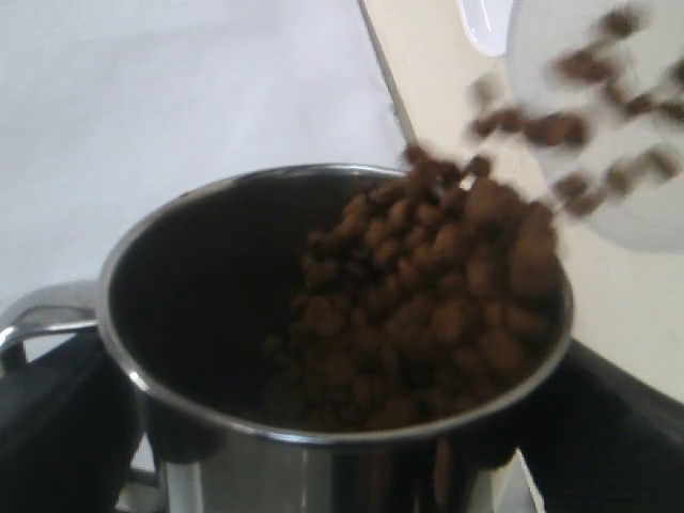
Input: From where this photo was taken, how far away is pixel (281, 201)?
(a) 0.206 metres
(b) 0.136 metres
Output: b
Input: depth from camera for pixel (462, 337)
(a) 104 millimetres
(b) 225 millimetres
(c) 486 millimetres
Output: a
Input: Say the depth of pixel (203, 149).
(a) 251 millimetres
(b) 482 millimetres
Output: b
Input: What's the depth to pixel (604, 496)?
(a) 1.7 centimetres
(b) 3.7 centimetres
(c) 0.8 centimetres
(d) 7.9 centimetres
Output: d
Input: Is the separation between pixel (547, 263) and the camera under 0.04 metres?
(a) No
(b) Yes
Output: a
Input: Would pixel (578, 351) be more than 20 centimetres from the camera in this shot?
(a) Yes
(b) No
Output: b
